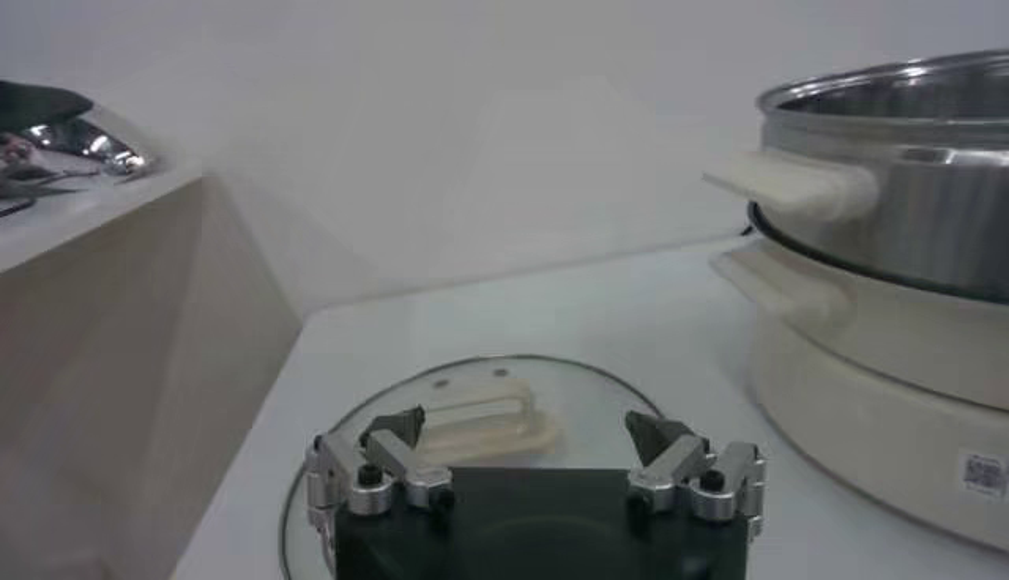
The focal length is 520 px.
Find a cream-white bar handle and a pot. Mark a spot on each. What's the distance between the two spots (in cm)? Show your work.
Cream-white bar handle: at (800, 186), depth ~ 24.4 cm
Pot: at (874, 180), depth ~ 23.5 cm
Gap in the image plane ~ 2.9 cm
Depth gap = 24.4 - 23.5 = 0.9 cm
Straight-line distance = sqrt(gap in the image plane**2 + depth gap**2) = sqrt(2.9**2 + 0.9**2) = 3.0 cm
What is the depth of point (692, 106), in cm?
61.2
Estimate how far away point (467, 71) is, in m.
0.575
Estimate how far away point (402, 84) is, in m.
0.575
